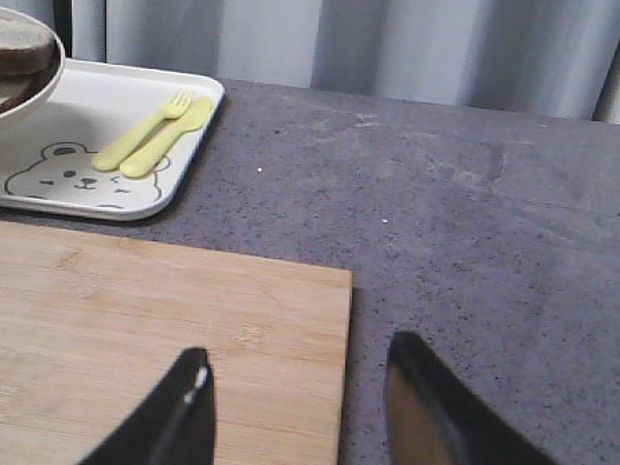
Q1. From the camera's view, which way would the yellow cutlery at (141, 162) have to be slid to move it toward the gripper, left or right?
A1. right

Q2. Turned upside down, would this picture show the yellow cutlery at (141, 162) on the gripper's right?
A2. yes

